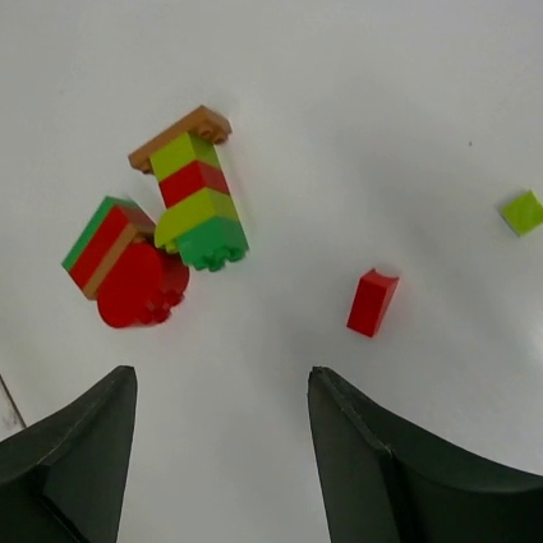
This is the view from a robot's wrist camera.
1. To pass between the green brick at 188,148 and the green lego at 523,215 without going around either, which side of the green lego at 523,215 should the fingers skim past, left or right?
Left.
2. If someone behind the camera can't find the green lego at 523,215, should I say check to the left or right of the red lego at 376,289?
Right.
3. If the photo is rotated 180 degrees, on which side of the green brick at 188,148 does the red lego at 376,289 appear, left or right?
Left.
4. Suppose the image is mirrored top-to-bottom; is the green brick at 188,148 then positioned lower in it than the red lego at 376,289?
Yes.
